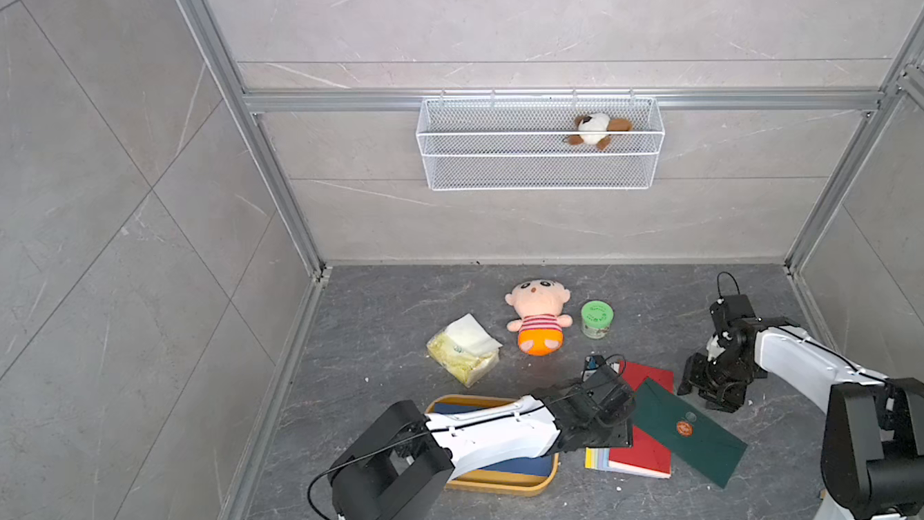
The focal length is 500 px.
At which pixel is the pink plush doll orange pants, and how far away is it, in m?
(539, 301), 1.050 m
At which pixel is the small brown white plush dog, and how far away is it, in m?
(586, 122), 0.891 m
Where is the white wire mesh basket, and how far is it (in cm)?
(575, 142), 89.9 cm
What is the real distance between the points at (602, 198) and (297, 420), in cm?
78.0
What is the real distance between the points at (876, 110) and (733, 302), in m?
0.50
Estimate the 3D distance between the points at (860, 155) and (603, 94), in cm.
54.1
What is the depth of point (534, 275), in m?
1.21
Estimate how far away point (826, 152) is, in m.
1.04
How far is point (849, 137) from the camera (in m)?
1.01
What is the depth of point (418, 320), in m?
1.12
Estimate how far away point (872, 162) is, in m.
1.00
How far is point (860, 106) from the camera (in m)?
0.94
